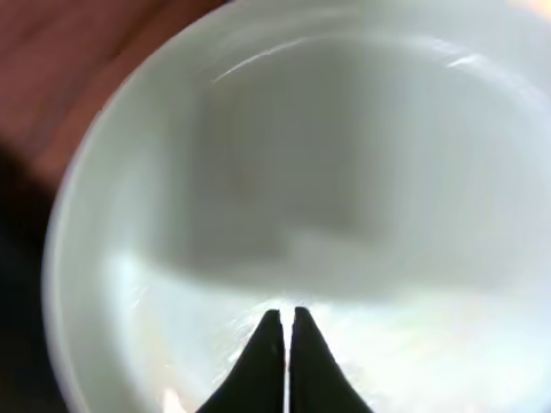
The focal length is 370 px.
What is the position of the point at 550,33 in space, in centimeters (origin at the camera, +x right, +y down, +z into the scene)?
(10.2, -6.4, 13.5)

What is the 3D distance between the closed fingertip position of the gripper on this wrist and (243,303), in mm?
56

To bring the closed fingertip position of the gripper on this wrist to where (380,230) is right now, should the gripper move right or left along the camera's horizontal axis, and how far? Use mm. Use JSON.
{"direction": "right", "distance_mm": 41}

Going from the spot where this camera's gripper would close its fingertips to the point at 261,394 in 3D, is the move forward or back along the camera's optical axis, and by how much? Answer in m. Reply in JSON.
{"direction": "back", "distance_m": 0.037}

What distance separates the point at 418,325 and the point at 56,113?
0.17m

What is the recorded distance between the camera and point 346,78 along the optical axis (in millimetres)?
145

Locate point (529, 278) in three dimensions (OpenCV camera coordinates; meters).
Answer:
(0.103, 0.029, 0.147)

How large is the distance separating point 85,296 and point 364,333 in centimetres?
11.1

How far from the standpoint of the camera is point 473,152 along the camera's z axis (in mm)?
146

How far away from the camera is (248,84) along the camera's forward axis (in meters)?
0.14

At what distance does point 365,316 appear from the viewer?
0.494 ft

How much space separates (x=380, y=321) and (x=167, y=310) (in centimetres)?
8.6

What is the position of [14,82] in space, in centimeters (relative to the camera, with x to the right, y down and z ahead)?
(-10.3, -4.9, 14.7)

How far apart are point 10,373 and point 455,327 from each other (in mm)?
186

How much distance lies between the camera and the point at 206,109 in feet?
0.48

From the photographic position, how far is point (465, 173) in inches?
5.78

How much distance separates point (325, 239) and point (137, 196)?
0.08 meters

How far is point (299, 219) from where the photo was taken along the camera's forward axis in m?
0.15

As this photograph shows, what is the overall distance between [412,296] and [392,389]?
38 mm

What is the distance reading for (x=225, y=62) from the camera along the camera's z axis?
144 mm

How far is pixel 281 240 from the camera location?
15.0 centimetres

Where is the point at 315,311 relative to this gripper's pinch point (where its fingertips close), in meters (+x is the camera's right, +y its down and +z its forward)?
(0.014, 0.008, 0.055)
